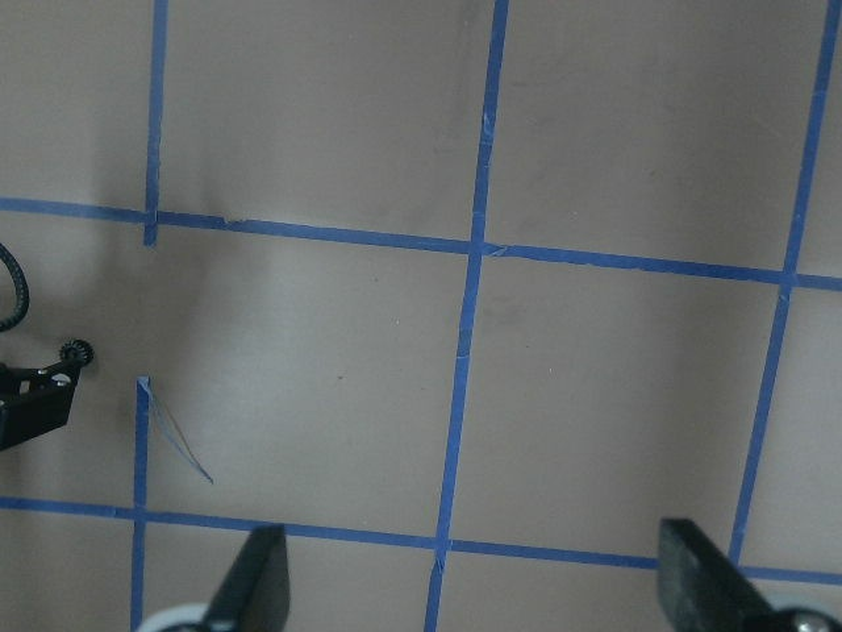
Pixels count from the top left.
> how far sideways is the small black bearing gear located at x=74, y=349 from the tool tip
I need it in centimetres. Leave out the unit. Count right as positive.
-28.0
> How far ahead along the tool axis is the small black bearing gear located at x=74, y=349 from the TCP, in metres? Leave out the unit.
0.308
